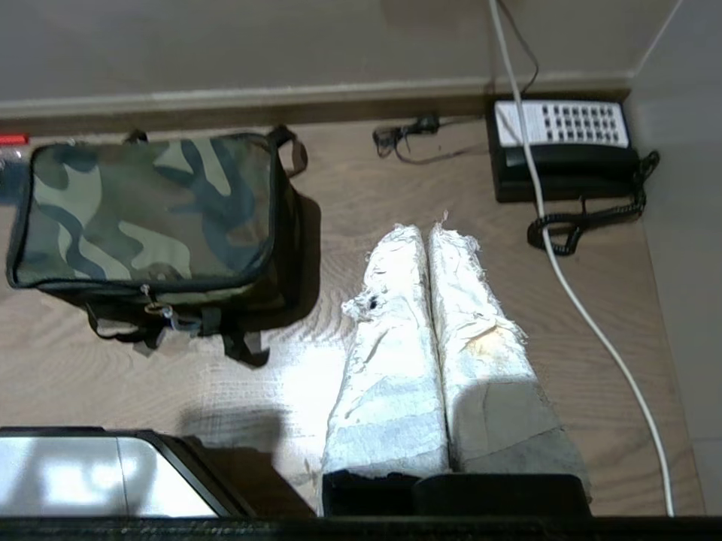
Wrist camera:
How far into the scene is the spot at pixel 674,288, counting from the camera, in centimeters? Roughly 63.4 cm from the viewpoint.
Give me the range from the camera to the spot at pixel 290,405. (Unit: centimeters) I'd estimate 67.2 cm.
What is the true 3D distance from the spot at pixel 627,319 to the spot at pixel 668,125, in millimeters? ~271 mm
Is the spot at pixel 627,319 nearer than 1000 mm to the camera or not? yes
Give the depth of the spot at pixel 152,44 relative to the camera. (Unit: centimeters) Close to 67.9 cm.
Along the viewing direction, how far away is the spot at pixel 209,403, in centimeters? I'd say 68.1 cm.
